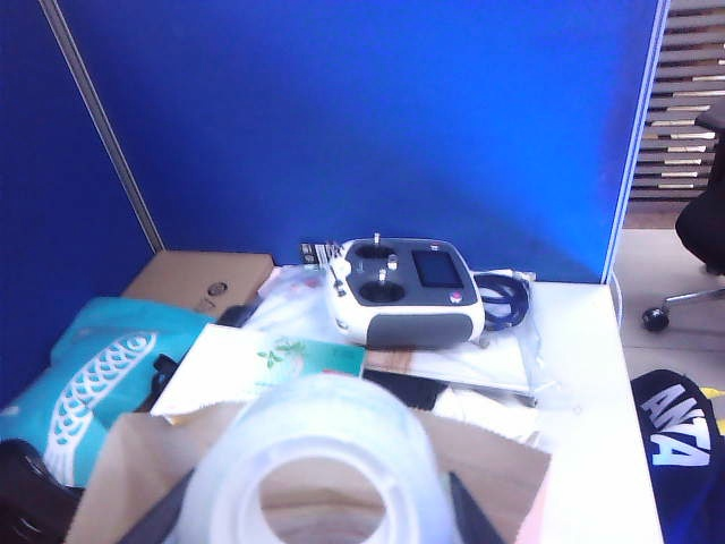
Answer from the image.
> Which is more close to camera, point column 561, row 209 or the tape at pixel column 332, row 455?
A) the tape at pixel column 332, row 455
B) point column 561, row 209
A
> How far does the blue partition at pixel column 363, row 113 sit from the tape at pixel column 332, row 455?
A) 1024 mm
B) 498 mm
B
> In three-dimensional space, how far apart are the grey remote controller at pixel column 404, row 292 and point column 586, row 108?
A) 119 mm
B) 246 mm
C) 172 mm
B
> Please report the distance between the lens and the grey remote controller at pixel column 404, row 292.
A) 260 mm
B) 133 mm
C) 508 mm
C
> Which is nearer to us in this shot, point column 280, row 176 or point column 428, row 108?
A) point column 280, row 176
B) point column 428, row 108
B
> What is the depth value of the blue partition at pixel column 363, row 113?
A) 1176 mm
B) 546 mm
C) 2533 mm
B
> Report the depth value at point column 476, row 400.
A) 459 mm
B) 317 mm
A
